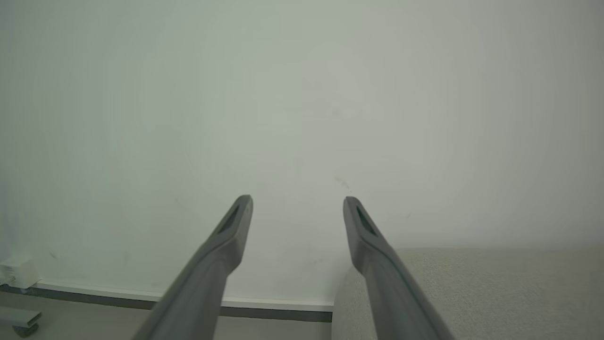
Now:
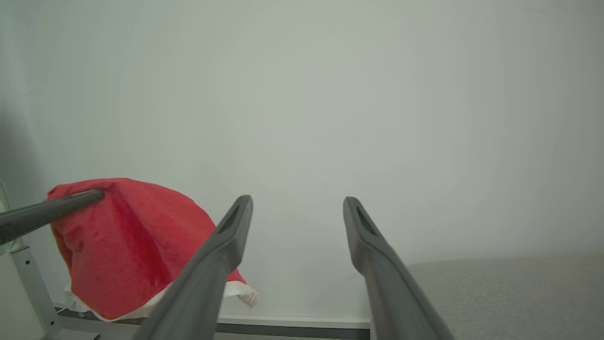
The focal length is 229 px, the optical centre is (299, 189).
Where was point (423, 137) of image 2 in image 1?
[406, 118]
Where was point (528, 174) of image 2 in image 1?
[506, 166]
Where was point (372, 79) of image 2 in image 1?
[358, 46]
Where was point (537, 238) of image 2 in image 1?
[506, 230]
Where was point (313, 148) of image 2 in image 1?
[287, 120]
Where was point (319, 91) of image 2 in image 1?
[297, 54]
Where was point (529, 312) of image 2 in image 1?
[500, 310]
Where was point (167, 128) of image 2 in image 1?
[117, 83]
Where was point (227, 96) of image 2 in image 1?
[189, 50]
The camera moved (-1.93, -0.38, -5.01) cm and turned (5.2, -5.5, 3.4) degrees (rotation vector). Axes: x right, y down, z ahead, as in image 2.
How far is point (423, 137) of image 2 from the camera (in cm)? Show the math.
Same point in image 1: (406, 118)
Lens distortion: small
With the camera's turn undone = (406, 118) rotated by (-5.2, 5.5, -3.4) degrees = (427, 130)
Shift in y = 130 - 137 = -7 px, too small to triangulate
Estimated depth: about 53.0 cm
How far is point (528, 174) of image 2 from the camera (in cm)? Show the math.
Same point in image 1: (506, 166)
Lens distortion: too large to triangulate
Estimated depth: about 50.7 cm
